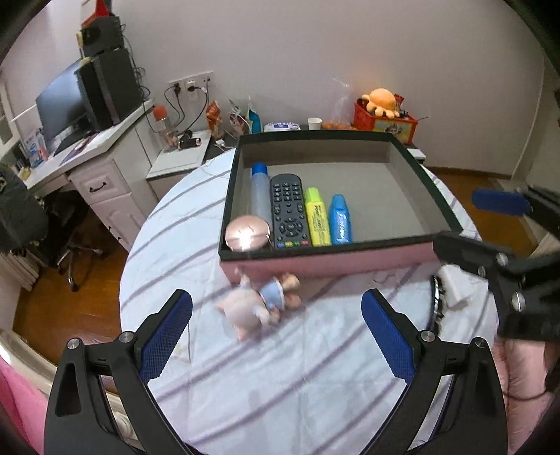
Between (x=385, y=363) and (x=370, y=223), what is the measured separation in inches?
6.95

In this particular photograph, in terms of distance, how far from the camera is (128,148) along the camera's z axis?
2.376 ft

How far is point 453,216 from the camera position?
19.9cm

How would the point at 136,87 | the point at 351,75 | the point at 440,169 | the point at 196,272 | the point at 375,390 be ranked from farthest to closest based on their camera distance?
the point at 440,169 > the point at 351,75 > the point at 136,87 > the point at 196,272 > the point at 375,390

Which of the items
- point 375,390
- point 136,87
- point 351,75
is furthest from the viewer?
point 351,75

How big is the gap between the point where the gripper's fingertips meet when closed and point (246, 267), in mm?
76

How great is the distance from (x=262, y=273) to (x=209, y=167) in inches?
9.90

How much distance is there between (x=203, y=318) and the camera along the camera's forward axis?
0.202m

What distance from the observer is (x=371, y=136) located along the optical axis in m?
0.331

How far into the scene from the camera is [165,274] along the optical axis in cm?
23.6

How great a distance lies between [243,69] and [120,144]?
0.685 meters

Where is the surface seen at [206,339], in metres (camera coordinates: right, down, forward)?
(-0.068, 0.109, 0.187)

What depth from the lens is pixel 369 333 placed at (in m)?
0.183

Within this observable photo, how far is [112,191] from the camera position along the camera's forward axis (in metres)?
0.717

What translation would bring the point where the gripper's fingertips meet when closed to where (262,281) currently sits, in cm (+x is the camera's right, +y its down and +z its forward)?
(-1.3, 1.9, 9.2)

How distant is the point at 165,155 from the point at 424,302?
3.836 feet

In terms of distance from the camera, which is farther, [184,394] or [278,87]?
[278,87]

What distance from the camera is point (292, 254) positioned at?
193mm

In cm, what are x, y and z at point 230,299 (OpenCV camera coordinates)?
(-4.1, 6.3, 18.9)

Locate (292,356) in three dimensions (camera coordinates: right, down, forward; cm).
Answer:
(1.6, 11.8, 17.6)

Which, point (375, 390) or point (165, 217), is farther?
point (165, 217)

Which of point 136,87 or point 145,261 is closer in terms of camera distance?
point 145,261

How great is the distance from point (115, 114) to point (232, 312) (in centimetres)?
98.9

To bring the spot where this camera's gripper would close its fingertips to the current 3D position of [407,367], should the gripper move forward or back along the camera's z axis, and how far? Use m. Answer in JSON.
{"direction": "back", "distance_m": 0.074}

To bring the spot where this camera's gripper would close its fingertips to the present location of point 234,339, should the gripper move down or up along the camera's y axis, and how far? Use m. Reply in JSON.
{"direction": "down", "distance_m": 0.072}

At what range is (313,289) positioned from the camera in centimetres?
22.0

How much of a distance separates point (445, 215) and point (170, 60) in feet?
4.128
